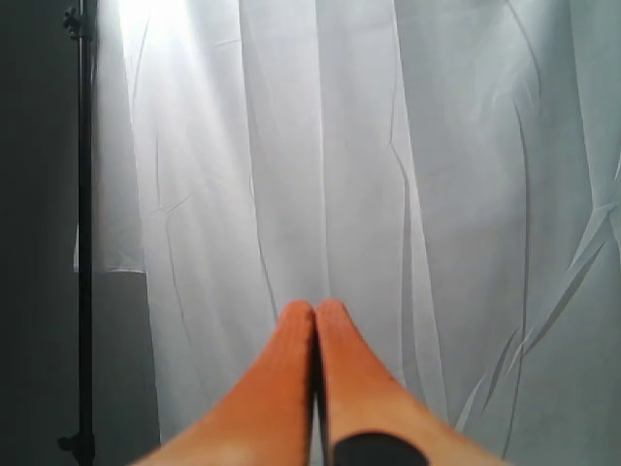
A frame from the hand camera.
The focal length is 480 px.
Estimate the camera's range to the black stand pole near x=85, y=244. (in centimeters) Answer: 74.2
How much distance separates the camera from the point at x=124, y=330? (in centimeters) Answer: 77.2
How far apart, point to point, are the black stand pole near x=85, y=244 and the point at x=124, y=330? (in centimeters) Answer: 15.2
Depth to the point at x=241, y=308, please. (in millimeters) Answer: 744
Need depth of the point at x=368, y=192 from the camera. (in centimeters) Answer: 72.3
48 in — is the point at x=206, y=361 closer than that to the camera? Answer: Yes.
